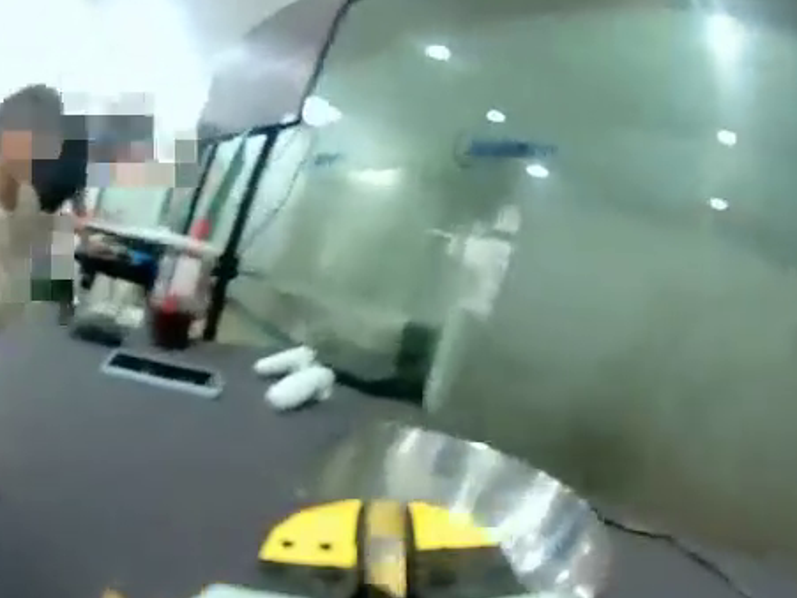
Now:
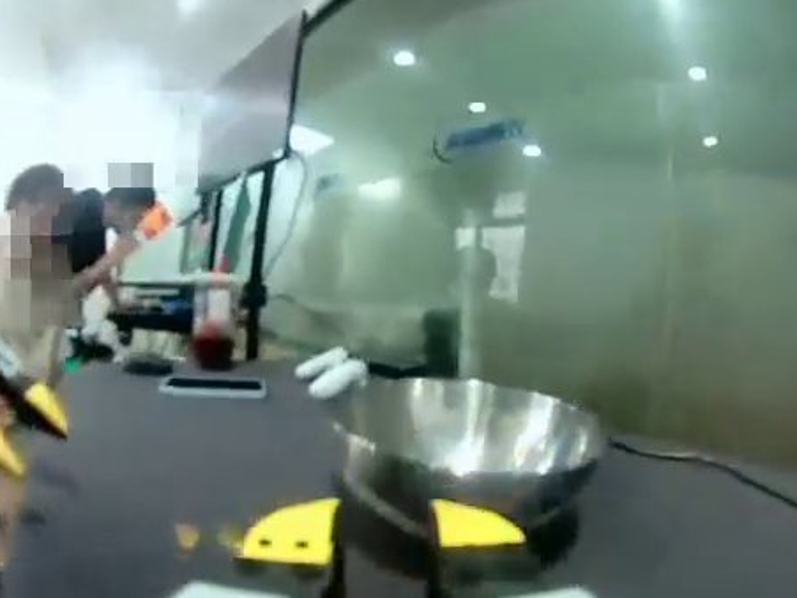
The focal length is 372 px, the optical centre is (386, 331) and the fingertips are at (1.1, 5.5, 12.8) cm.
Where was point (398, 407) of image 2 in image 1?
[383, 465]
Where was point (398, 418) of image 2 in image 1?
[382, 476]
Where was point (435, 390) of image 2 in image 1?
[428, 449]
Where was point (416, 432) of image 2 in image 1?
[391, 490]
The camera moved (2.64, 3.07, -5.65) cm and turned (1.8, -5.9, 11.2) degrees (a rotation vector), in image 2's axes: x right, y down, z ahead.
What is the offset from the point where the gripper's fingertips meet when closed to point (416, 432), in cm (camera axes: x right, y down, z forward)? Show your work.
Same point in image 1: (391, 490)
Lens distortion: too large to triangulate
Depth by eye ~ 31.6 cm
Right of the camera ~ 2.6 cm
Down from the camera ~ 8.9 cm
Offset = (right, down, depth) - fingertips = (2.6, 8.9, 31.6) - (1.1, 5.5, 12.8) = (1.5, 3.4, 18.8) cm
Is that point where the fingertips would close? no
